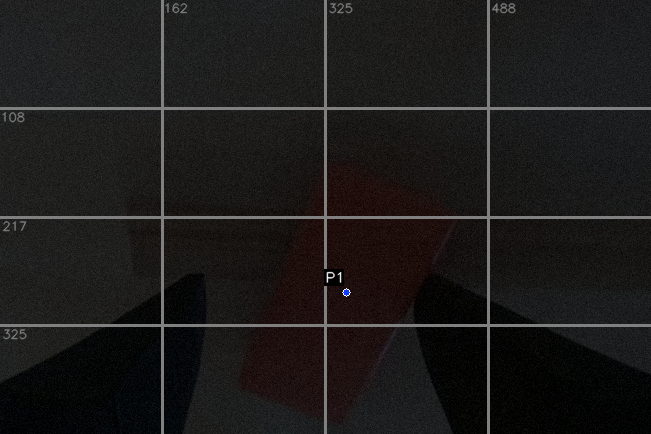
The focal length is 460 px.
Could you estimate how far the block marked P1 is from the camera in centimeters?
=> 10.6 cm
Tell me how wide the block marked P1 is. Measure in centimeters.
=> 3.0 cm
